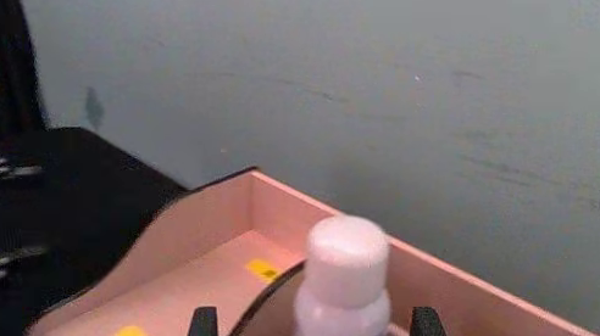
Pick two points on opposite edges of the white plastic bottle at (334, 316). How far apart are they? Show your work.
True size ~ 4.2 cm
Edge pixels: (296, 315), (390, 319)
Apparent size = sqrt((390 - 296)**2 + (319 - 315)**2) = 94 px
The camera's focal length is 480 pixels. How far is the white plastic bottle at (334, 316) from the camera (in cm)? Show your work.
Depth = focal length * true size / apparent size = 480 * 4.2 / 94 = 21.4 cm
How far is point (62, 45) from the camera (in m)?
0.789
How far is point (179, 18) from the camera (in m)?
0.541
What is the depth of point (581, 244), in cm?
31.4
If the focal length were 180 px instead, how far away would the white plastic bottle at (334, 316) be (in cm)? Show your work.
Depth = focal length * true size / apparent size = 180 * 4.2 / 94 = 8.0 cm
